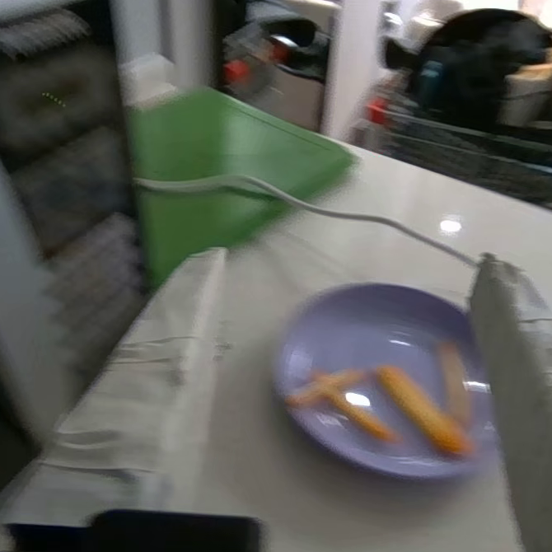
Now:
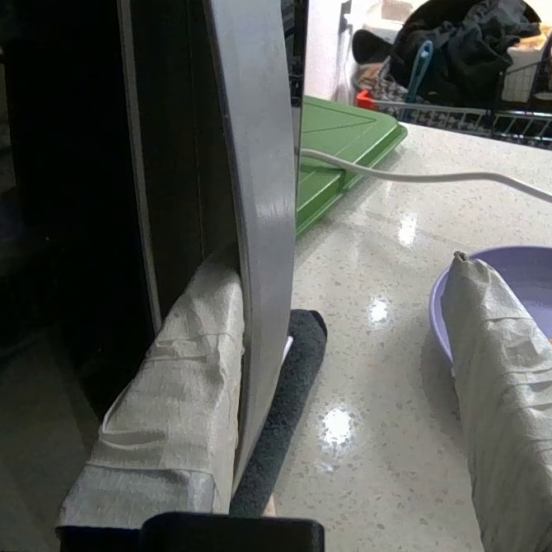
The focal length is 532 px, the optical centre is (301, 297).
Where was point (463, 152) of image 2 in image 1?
[405, 184]
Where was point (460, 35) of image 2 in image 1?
[469, 58]
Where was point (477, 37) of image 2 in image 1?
[484, 61]
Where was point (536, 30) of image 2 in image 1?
[545, 58]
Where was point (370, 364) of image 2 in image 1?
[235, 361]
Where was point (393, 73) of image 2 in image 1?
[411, 85]
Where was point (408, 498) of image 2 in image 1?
[216, 459]
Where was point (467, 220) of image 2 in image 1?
[374, 251]
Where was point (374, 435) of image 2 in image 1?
[214, 413]
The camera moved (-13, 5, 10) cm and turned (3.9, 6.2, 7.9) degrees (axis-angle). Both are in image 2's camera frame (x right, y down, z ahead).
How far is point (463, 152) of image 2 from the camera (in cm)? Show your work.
Match in image 1: (405, 184)
Lens distortion: small
Without the rotation = (405, 184) rotated by (-3.9, -6.2, -7.9) degrees = (332, 214)
Shift in x = 332 − 463 = -131 px
Pixels from centre = 332 − 301 = 31 px
Depth = (focal length × move right − pixels from centre × move ahead) ÷ shift = (532 × (-13) − 31 × 10) ÷ (-131) = (-6916 − 310) ÷ (-131) = -7226 ÷ (-131) = 55.2 cm
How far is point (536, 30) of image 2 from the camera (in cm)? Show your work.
Match in image 1: (545, 58)
Lens distortion: small
Without the rotation = (545, 58) rotated by (-3.9, -6.2, -7.9) degrees = (443, 83)
Shift in x = 443 − 536 = -93 px
Pixels from centre = 443 − 301 = 142 px
Depth = (focal length × move right − pixels from centre × move ahead) ÷ shift = (532 × (-13) − 142 × 10) ÷ (-93) = (-6916 − 1420) ÷ (-93) = -8336 ÷ (-93) = 89.6 cm
